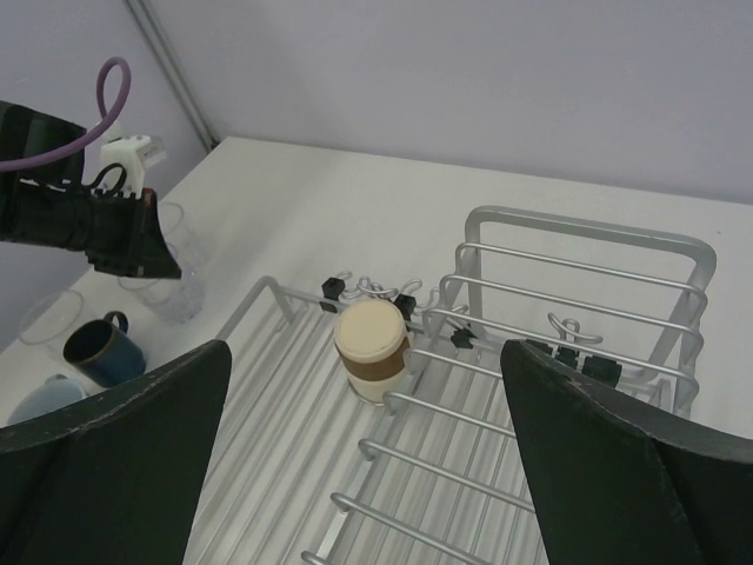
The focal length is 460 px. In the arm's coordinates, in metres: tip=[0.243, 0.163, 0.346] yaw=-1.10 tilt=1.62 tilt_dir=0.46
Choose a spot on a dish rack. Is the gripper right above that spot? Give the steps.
Dish rack: at (322, 476)
Spot straight below the gripper: below the image
Offset right in the image ≈ -0.113 m
Offset up in the image ≈ 0.088 m
Image right, in the arm's axes = (cos(yaw), sin(yaw)) = (cos(-1.10), sin(-1.10)) = (0.454, -0.891)
Image up, in the arm's axes = (-sin(yaw), cos(yaw)) = (0.891, 0.454)
Move = offset right × image right + offset up × image up = -0.113 × (0.454, -0.891) + 0.088 × (0.891, 0.454) = (0.027, 0.141) m
Goal = tip + move = (0.243, 0.163) + (0.027, 0.141) = (0.270, 0.304) m
Length of the move = √(0.027² + 0.141²) = 0.144 m
Lined up (within 0.02 m)? 0.144 ≥ 0.02, so no
